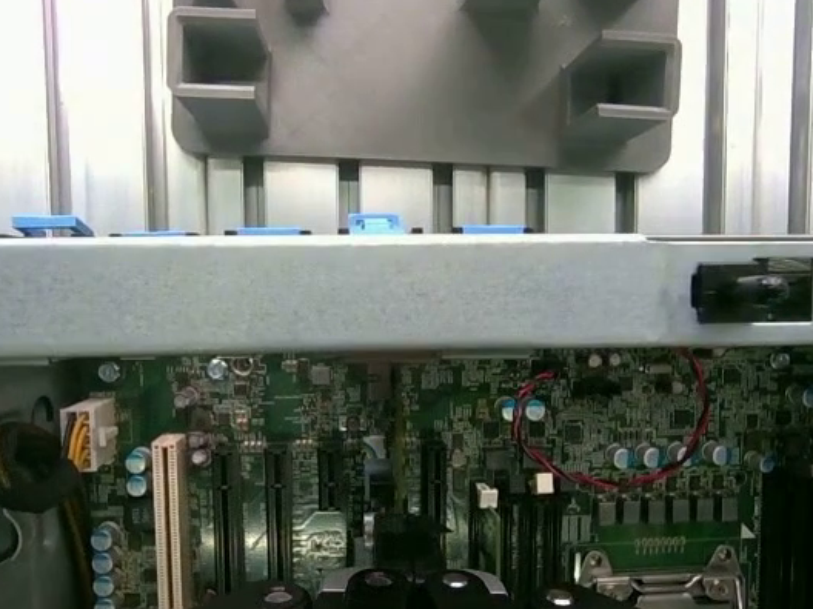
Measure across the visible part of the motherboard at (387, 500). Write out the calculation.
Physical size ≈ 27.5 cm
Edge pixels: (89, 502), (763, 498)
Size in pixels = sqrt((763 - 89)^2 + (502 - 498)^2) = 674 px
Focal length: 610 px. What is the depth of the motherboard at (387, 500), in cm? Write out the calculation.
Depth = focal length * physical size / size in pixels = 610 * 27.5 / 674 = 24.9 cm
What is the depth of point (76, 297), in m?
0.085
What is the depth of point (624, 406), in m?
0.245
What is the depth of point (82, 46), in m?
0.247
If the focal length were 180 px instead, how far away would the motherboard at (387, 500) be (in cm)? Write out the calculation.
Depth = focal length * physical size / size in pixels = 180 * 27.5 / 674 = 7.3 cm
